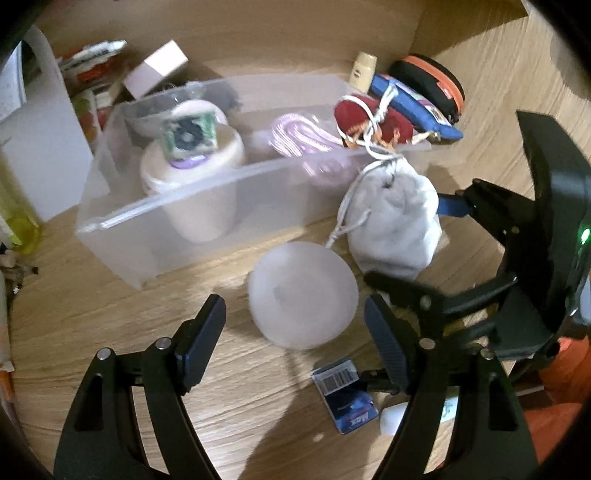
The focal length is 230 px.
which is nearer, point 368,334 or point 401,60 point 368,334
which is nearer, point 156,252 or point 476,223 point 156,252
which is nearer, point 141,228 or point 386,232 point 141,228
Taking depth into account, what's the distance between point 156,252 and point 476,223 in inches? 13.3
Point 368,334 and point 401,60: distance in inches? 17.7
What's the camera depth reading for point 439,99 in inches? 10.5
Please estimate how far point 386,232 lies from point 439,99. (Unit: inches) 12.5
